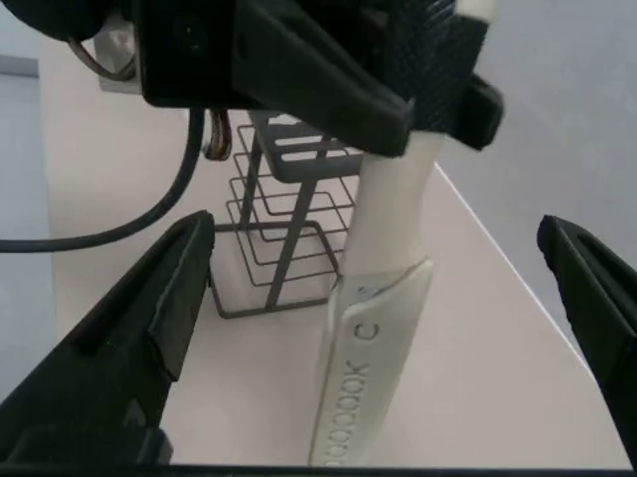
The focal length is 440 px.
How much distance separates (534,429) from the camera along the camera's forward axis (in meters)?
0.483

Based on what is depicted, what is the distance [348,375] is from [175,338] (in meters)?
0.059

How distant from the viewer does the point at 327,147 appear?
35.0cm

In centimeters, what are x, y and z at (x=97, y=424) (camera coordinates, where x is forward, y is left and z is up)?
(6.8, 3.3, -2.8)

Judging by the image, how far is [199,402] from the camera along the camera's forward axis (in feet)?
1.289

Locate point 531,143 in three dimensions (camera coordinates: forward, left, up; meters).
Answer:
(0.619, -0.315, 0.140)

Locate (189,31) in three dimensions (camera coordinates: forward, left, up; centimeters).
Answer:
(16.0, 4.6, 7.5)

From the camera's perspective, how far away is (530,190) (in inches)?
24.64

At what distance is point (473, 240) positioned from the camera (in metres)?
0.693

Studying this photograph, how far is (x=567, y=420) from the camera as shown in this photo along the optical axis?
508 mm

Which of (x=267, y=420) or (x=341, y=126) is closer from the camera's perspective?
(x=341, y=126)

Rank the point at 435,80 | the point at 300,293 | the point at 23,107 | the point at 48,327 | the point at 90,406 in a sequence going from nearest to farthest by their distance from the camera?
the point at 90,406, the point at 435,80, the point at 300,293, the point at 48,327, the point at 23,107

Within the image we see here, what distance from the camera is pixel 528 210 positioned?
24.81 inches

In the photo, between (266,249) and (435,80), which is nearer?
(435,80)

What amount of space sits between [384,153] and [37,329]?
142.2 cm

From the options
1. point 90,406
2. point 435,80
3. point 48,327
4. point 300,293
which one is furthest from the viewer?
point 48,327

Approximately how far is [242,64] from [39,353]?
134.0cm

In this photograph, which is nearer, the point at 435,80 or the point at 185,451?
the point at 435,80

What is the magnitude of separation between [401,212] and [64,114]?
0.619 meters

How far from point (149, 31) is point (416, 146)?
4.23 inches

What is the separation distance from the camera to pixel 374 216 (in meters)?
0.116

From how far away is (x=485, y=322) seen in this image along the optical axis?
0.572m

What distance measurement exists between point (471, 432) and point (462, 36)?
0.454 m
